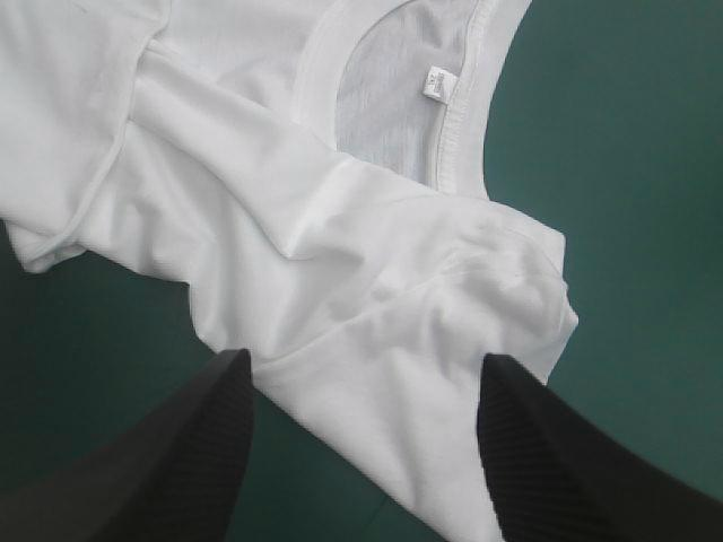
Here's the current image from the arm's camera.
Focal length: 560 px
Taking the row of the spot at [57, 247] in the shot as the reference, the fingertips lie below it.
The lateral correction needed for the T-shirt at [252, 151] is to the left.
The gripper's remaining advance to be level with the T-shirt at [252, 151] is 0.186 meters.
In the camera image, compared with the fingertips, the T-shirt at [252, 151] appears higher.
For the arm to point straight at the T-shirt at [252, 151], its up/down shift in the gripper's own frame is 0.016 meters up.
